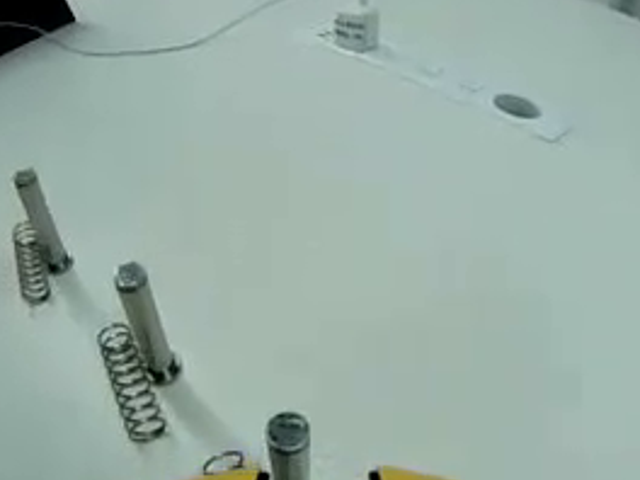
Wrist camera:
From where this photo was taken, how far away is the spot at pixel column 517, row 136? Roughly is fine. Don't use digits.

thirty-five centimetres

Tell me if the spot at pixel column 166, row 263 is beyond 20 centimetres from the camera.

yep

Can you tell me which is farther away, the spot at pixel column 241, row 37 or the spot at pixel column 357, row 265?

the spot at pixel column 241, row 37

What's the distance to the spot at pixel column 105, row 461 from the camera position? Roughly is fine. Don't use digits.

seventeen centimetres

Is distance camera to the spot at pixel column 379, row 425 smaller than 35 centimetres?

yep

How far off is the spot at pixel column 357, row 265 from the spot at pixel column 357, row 360? Roughly is fine. Don't use digits.

six centimetres

What is the depth value of the spot at pixel column 357, row 360? Roughly is fine. Don't use digits.

twenty-one centimetres

